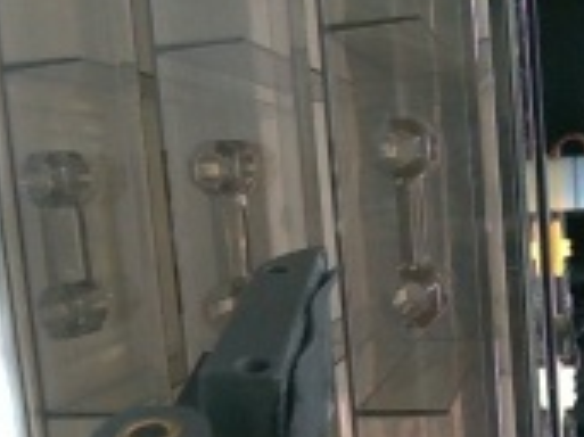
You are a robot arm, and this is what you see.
further back: point x=360, y=172 or point x=189, y=278:
Point x=189, y=278.
point x=264, y=145 camera depth:
12.8 centimetres.
depth reading for point x=295, y=131:
12.3 centimetres.
larger camera distance point x=254, y=110 or point x=42, y=421:
Point x=42, y=421.
depth of point x=155, y=332:
14.8 centimetres.
range point x=360, y=172 to point x=264, y=145:
1.9 centimetres.
point-to-point distance point x=189, y=278–point x=155, y=332:
1.5 centimetres.
